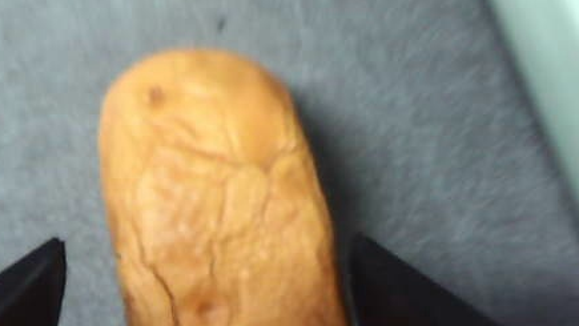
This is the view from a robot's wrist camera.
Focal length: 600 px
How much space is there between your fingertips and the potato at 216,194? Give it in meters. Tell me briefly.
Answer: Distance from the claw tips to the potato at 216,194 is estimated at 0.016 meters.
